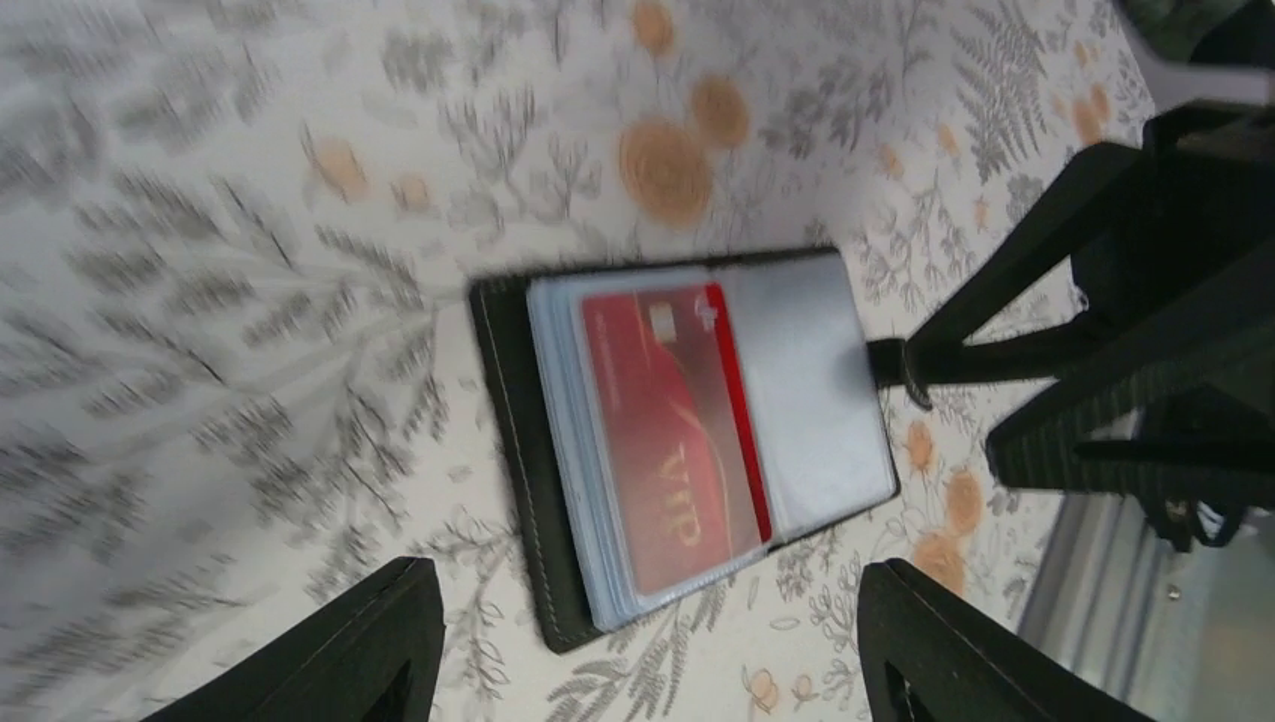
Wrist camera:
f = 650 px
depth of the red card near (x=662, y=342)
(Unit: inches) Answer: 7.7 in
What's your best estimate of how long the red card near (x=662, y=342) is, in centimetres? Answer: 8.5 cm
